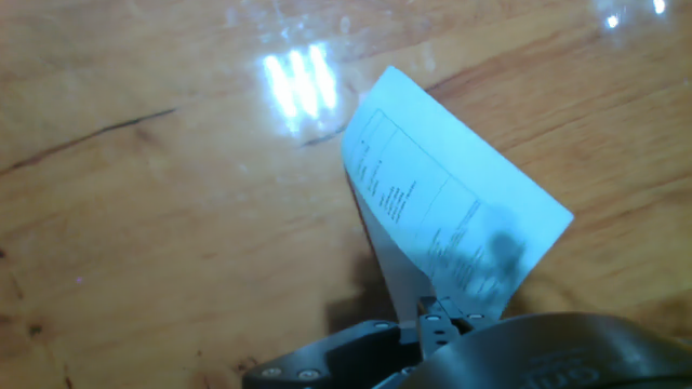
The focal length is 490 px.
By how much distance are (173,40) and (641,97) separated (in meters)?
0.409

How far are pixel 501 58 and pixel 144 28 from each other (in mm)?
304

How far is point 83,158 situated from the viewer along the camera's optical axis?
1.368 feet

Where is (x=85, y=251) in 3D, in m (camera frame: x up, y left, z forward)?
(-0.047, 0.230, 0.423)

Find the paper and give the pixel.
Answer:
[449, 211]

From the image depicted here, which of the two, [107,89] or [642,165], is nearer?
[107,89]

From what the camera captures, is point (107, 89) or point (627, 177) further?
point (627, 177)

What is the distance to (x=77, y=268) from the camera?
0.424 meters

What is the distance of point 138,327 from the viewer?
16.96 inches

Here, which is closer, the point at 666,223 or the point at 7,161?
the point at 7,161

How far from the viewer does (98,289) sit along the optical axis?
42.7 centimetres

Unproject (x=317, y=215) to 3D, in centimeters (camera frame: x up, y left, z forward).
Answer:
(-1.7, 3.1, 43.0)

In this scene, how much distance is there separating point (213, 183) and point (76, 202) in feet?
0.383

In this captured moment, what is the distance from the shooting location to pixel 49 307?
1.396 feet

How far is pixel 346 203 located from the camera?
0.430 m

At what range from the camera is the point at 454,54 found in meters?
0.423

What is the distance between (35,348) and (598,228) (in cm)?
51.0

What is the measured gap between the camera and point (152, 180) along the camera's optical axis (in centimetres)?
42.1
